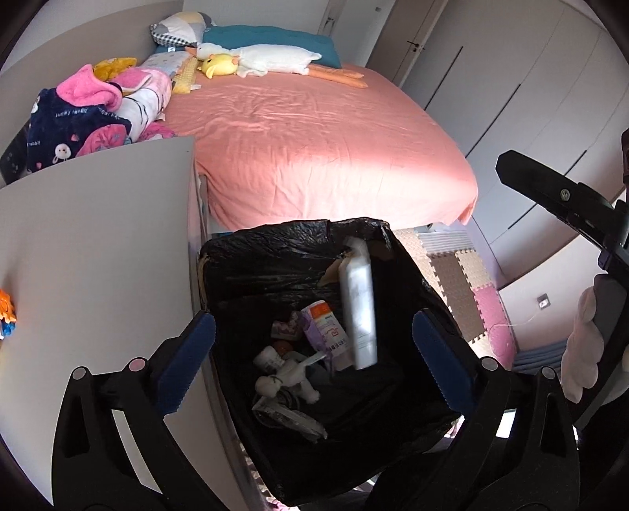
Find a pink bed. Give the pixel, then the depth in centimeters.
[315, 142], 84.5 cm
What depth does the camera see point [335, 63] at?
Point [335, 63] sits about 141.5 cm away.
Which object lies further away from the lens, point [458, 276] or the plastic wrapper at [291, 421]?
That would be point [458, 276].
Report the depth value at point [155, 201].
I'd say 21.9 cm.
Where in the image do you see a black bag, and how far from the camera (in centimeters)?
[275, 252], 36.5 cm
